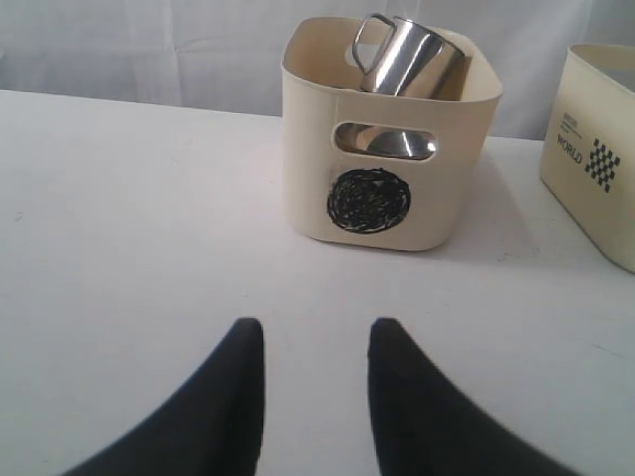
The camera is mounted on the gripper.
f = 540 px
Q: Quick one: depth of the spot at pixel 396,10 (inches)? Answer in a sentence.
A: In this image, the depth of the spot at pixel 396,10 is roughly 27.0 inches.
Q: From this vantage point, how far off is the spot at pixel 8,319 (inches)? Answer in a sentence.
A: From where the picture was taken, the spot at pixel 8,319 is about 14.3 inches away.
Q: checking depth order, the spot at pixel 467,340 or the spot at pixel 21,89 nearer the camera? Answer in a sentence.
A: Checking the spot at pixel 467,340 against the spot at pixel 21,89, the one with less depth is the spot at pixel 467,340.
